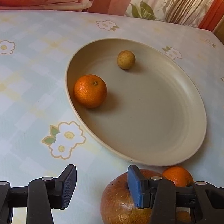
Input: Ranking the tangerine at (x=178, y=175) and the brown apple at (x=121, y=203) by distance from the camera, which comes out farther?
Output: The tangerine.
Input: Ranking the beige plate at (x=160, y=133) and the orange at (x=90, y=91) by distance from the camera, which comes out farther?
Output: The beige plate.
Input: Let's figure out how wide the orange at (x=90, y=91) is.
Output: 3.8 centimeters.
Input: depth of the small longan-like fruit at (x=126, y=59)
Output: 27.8 centimeters.
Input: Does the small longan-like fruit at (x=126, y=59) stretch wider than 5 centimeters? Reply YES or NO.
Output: NO.
